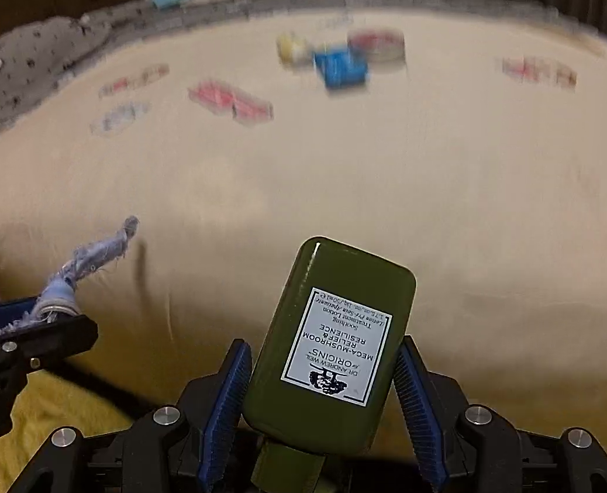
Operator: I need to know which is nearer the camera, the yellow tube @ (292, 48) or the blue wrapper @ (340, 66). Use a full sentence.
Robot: Of the yellow tube @ (292, 48) and the blue wrapper @ (340, 66), the one in front from the camera's view is the blue wrapper.
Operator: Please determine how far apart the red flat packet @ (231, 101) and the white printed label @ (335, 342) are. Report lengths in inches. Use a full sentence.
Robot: In the real scene, the red flat packet @ (231, 101) and the white printed label @ (335, 342) are separated by 11.3 in, point to point.
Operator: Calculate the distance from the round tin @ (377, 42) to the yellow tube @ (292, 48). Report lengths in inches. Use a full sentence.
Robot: The direct distance between the round tin @ (377, 42) and the yellow tube @ (292, 48) works out to 3.8 in.
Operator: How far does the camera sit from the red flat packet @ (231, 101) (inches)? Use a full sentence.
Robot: The red flat packet @ (231, 101) is at a depth of 12.7 in.
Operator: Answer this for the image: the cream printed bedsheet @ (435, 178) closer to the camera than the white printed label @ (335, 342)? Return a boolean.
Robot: false
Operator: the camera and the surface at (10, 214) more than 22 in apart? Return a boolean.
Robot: false
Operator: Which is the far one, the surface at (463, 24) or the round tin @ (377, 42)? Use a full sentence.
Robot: Looking at the surface at (463, 24) and the round tin @ (377, 42), the one further back is the surface at (463, 24).
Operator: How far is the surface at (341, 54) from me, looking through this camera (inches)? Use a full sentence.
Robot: Seen from the camera, the surface at (341, 54) lies at a depth of 12.5 in.
